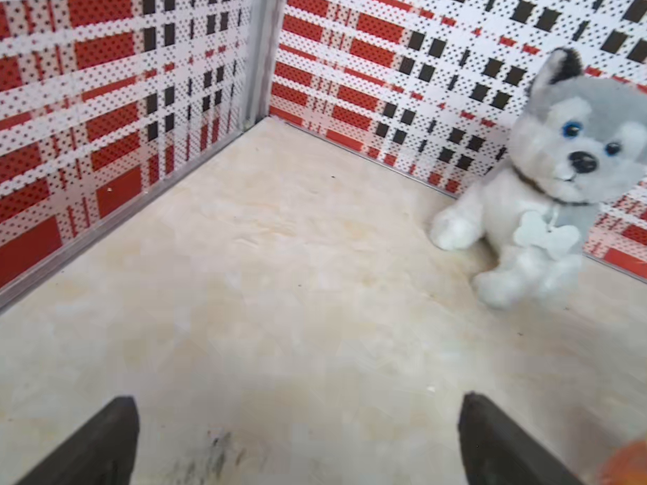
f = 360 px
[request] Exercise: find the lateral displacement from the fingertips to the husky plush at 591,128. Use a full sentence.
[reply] The side offset from the fingertips to the husky plush at 591,128 works out to 10.1 in right.
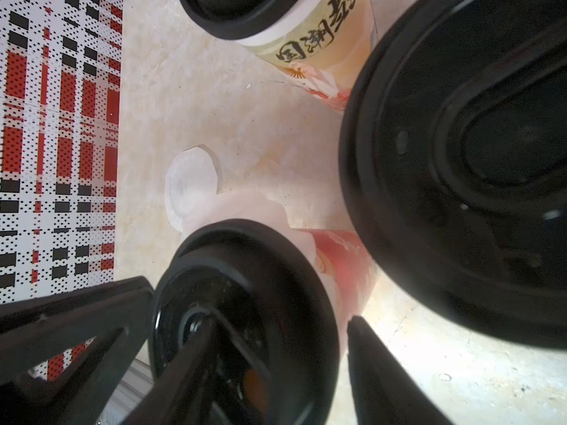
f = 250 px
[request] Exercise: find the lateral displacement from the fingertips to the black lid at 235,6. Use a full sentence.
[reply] The side offset from the fingertips to the black lid at 235,6 works out to 0.8 in left.
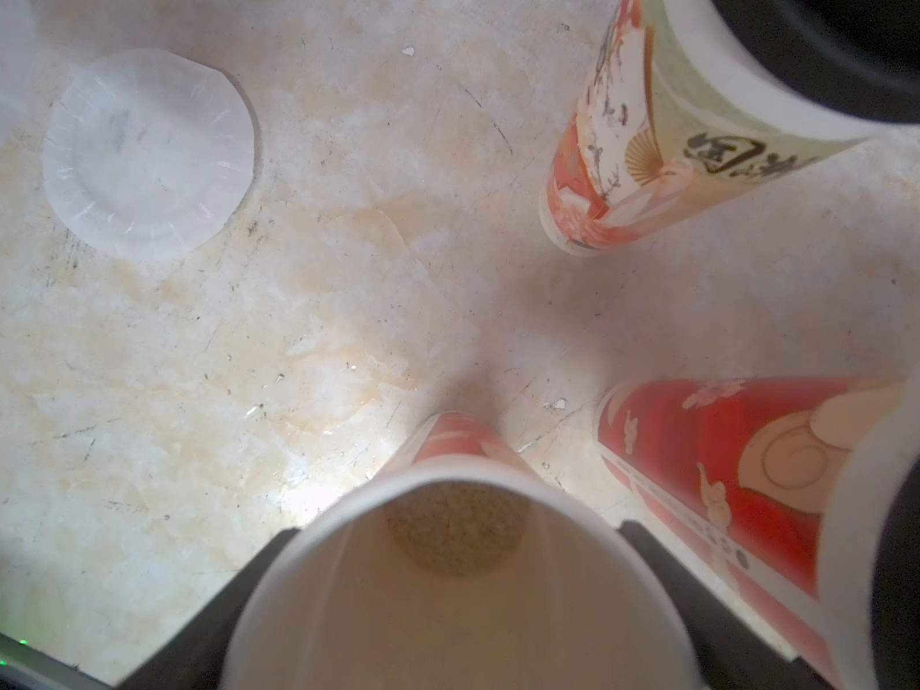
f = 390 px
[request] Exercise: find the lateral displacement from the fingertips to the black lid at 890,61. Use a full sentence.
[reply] The side offset from the fingertips to the black lid at 890,61 works out to 2.9 in right.
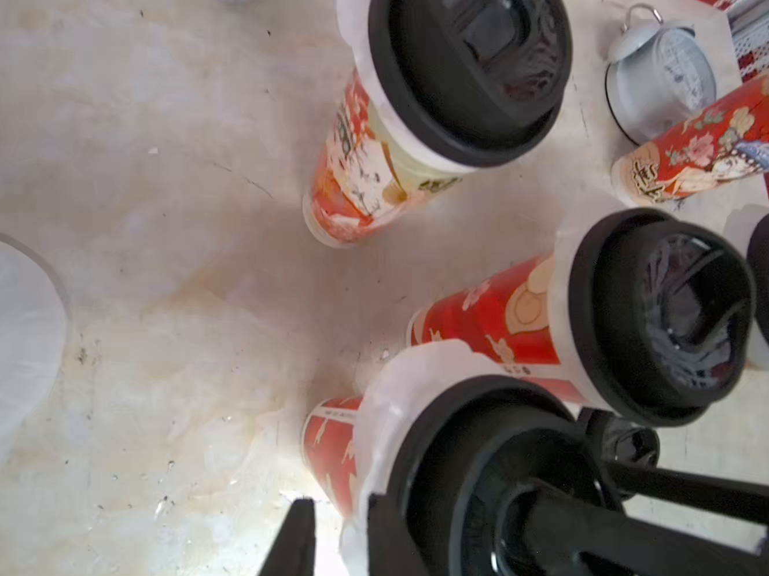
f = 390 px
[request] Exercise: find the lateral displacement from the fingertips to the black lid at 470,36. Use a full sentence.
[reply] The side offset from the fingertips to the black lid at 470,36 works out to 1.9 in right.
